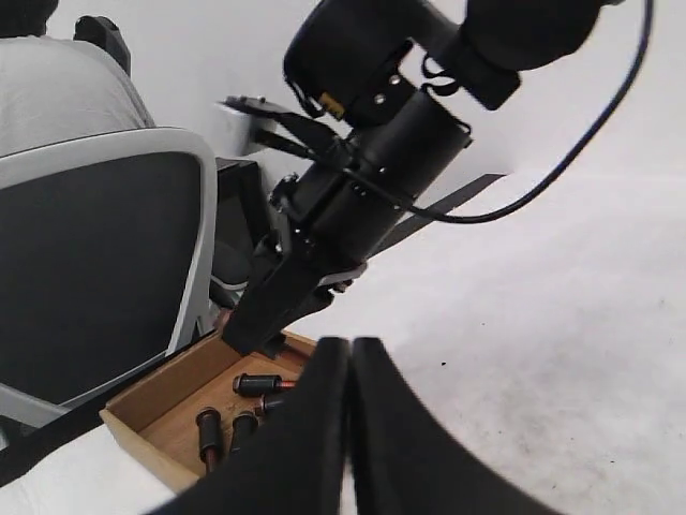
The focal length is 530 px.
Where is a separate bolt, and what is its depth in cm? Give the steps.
Position in the image: (247, 423)
Opposite edges: (230, 443), (253, 415)
Apparent size = √((253 - 230)² + (443 - 415)²) = 36 px
Actual size ≈ 2.9 cm
Distance = focal length × actual size / apparent size = 530 × 2.9 / 36 = 42.7 cm
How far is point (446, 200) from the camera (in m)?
0.861
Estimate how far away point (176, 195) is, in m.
0.782
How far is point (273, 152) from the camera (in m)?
1.428
